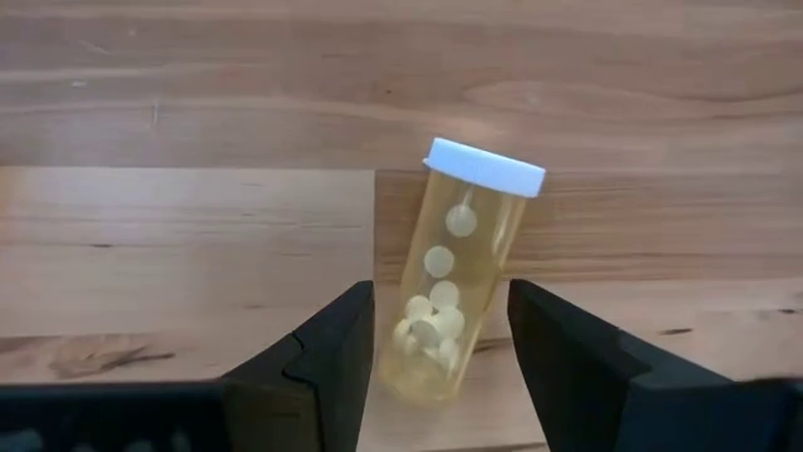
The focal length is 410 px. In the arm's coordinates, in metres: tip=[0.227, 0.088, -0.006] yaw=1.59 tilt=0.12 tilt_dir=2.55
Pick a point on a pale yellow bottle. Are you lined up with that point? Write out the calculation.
Pale yellow bottle: pixel (483, 183)
Going straight down, the gripper lands at: (449, 295)
Offset right in the picture ≈ 0.008 m
Offset up in the picture ≈ 0.030 m
Picture right, in the arm's axes = (cos(yaw), sin(yaw)) = (cos(1.59), sin(1.59)) = (-0.019, 1.000)
Picture up, in the arm's axes = (-sin(yaw), cos(yaw)) = (-1.000, -0.019)
Move = offset right × picture right + offset up × picture up = 0.008 × (-0.019, 1.000) + 0.030 × (-1.000, -0.019) = (-0.030, 0.007) m
New position = tip + move = (0.227, 0.088) + (-0.030, 0.007) = (0.197, 0.095) m
Length of the move = √((-0.030)² + 0.007²) = 0.031 m
Lined up (within 0.02 m)? 0.031 ≥ 0.02, so no
